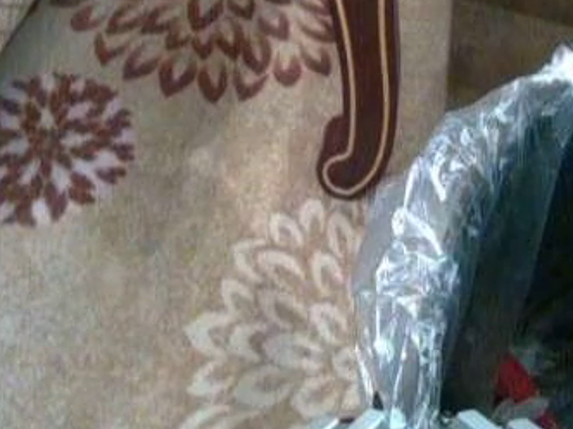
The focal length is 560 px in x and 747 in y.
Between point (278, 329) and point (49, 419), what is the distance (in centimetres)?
23.9

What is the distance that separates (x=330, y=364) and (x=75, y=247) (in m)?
0.322

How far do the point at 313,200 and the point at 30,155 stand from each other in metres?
0.366

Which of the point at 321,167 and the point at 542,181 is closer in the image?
the point at 542,181

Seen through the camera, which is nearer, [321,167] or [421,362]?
[421,362]

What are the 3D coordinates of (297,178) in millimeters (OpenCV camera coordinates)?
(19, -38, 775)

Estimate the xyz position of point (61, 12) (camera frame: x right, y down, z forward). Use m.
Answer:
(-0.339, -0.234, 0.934)

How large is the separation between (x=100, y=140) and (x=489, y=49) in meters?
0.625

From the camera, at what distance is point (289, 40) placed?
92.2 centimetres

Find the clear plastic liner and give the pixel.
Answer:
(421, 264)

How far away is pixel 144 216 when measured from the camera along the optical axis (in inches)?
29.17

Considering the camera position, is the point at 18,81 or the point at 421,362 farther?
the point at 18,81

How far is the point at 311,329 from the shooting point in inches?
25.95

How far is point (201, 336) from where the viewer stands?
655 millimetres

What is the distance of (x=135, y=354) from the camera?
64.6 centimetres

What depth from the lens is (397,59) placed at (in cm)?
62.9

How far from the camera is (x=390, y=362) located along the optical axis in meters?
0.158

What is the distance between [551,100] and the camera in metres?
0.180
